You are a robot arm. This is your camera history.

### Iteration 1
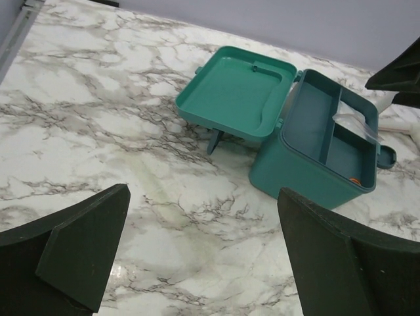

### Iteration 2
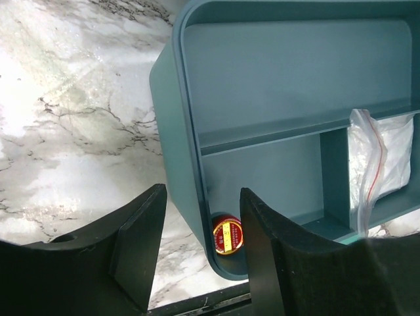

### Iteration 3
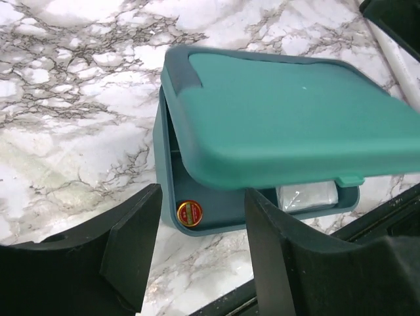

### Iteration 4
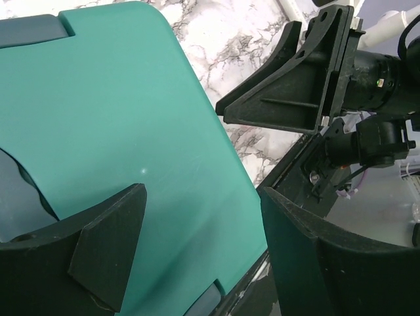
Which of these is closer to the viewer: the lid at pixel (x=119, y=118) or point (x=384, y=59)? Should be the lid at pixel (x=119, y=118).
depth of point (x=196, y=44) I'd estimate 393 mm.
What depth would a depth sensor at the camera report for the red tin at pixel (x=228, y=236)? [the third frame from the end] About 166 mm.
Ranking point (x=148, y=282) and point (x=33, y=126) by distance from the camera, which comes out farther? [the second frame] Looks like point (x=33, y=126).
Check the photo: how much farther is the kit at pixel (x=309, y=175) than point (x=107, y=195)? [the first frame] Roughly 249 mm.
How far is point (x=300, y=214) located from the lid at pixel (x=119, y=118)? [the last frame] roughly 114 mm
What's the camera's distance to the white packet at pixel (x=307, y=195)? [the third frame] Maybe 276 mm.
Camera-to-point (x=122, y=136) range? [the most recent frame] 153 mm, roughly.
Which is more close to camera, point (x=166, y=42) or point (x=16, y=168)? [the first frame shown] Point (x=16, y=168) is closer to the camera.
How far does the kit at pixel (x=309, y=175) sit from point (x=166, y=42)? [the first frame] Estimated: 446 mm.
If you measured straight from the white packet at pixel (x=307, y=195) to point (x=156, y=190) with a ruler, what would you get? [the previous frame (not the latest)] Estimated: 191 mm.
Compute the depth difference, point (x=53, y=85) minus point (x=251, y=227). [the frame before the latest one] Point (x=53, y=85) is 213 mm farther back.
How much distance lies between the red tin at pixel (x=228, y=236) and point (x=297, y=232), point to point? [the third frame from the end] Somewhere around 90 mm.
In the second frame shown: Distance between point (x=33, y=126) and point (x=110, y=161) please Best guess: 67 mm.
